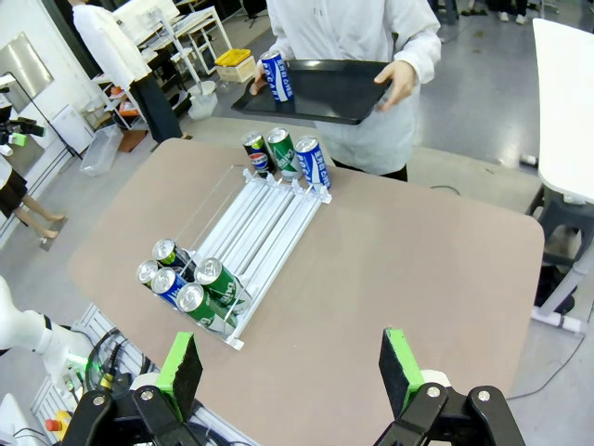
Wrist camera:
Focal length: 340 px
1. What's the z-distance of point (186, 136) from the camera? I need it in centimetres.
Roughly 286.6 centimetres
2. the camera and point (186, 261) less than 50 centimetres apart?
No
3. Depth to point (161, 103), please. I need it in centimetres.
Roughly 240.4 centimetres
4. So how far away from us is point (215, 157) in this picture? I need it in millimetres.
Roughly 966 millimetres
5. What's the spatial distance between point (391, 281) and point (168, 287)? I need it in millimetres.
Roughly 395 millimetres
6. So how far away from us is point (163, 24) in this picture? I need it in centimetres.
Roughly 245.1 centimetres
